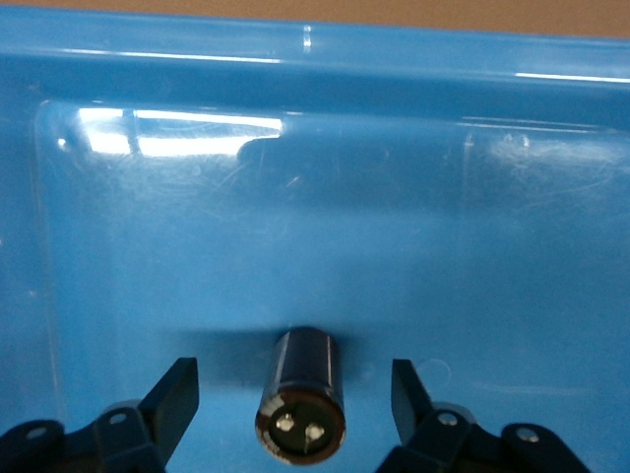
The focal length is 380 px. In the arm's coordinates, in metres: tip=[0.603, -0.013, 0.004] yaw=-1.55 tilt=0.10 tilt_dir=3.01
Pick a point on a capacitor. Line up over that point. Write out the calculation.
Capacitor: pixel (303, 389)
Spot straight below the gripper: (294, 385)
Error right in the image ≈ 0.006 m
Error up in the image ≈ 0.023 m
Image right, in the arm's axes = (cos(yaw), sin(yaw)) = (cos(-1.55), sin(-1.55)) = (0.021, -1.000)
Image up, in the arm's axes = (-sin(yaw), cos(yaw)) = (1.000, 0.021)
Move = error right × image right + error up × image up = 0.006 × (0.021, -1.000) + 0.023 × (1.000, 0.021) = (0.023, -0.006) m
Target = tip + move = (0.603, -0.013) + (0.023, -0.006) = (0.626, -0.019) m
Distance to move = √(0.023² + (-0.006)²) = 0.024 m
Lined up already (within 0.02 m)? 0.024 ≥ 0.02, so no
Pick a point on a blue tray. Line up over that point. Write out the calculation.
Blue tray: pixel (296, 148)
Spot straight below the gripper: (294, 385)
Error right in the image ≈ 0.004 m
Error up in the image ≈ 0.099 m
Image right, in the arm's axes = (cos(yaw), sin(yaw)) = (cos(-1.55), sin(-1.55)) = (0.021, -1.000)
Image up, in the arm's axes = (-sin(yaw), cos(yaw)) = (1.000, 0.021)
Move = error right × image right + error up × image up = 0.004 × (0.021, -1.000) + 0.099 × (1.000, 0.021) = (0.099, -0.002) m
Target = tip + move = (0.603, -0.013) + (0.099, -0.002) = (0.702, -0.015) m
Distance to move = √(0.099² + (-0.002)²) = 0.099 m
Lined up already (within 0.02 m)? 0.099 ≥ 0.02, so no
